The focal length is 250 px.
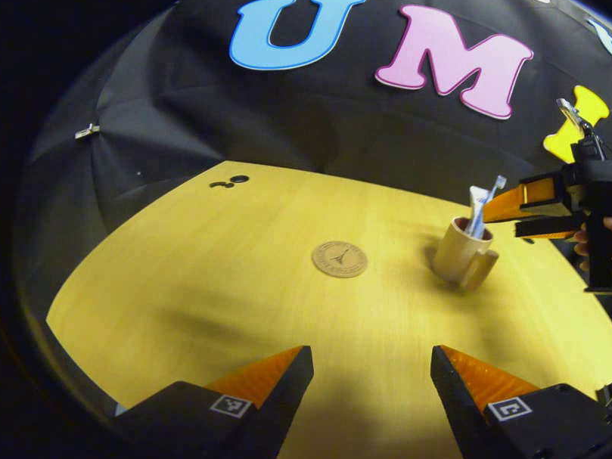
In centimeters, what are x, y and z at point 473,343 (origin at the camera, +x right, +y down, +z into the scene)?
(21.3, 17.6, 23.0)

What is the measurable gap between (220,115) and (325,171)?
385 millimetres

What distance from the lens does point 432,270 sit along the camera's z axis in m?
0.374

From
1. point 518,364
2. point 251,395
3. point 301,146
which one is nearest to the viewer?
point 251,395

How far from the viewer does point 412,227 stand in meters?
0.494

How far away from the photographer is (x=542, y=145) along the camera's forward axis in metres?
0.391

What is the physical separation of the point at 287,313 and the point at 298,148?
0.539 metres

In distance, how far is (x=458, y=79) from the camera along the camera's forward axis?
38.8 cm

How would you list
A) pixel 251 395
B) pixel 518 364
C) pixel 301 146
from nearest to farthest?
pixel 251 395 < pixel 518 364 < pixel 301 146

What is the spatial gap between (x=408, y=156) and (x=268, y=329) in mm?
578

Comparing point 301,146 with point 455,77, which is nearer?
point 455,77

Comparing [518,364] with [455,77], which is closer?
[518,364]

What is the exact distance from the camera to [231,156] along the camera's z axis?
0.737 metres

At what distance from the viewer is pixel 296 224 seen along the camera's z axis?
0.475 metres

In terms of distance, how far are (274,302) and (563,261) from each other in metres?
0.748

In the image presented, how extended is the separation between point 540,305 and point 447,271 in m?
0.210

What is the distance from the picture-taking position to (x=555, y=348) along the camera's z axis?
0.165 metres

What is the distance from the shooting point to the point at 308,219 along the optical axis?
1.625ft

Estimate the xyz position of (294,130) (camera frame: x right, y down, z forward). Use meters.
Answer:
(-0.048, -0.310, 0.628)

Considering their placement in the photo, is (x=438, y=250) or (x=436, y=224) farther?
(x=436, y=224)

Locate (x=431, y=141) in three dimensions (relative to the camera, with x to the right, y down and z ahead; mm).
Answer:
(309, -272, 531)

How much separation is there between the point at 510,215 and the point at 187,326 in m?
0.397

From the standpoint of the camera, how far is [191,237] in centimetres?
41.8
